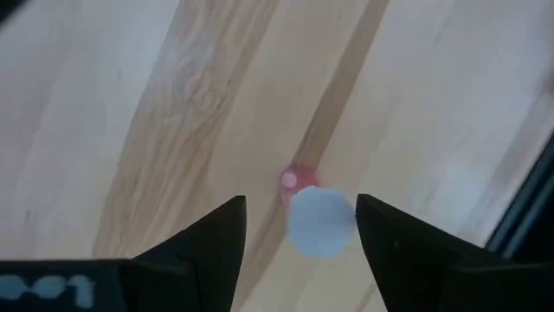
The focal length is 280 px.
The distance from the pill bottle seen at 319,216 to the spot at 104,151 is 0.130m.
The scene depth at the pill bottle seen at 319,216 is 0.110m.
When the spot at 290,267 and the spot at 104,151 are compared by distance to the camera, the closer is the spot at 104,151.
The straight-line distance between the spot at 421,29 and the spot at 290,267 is 0.168m.
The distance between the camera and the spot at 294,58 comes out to 0.160m.
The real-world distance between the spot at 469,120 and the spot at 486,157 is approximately 0.029m.
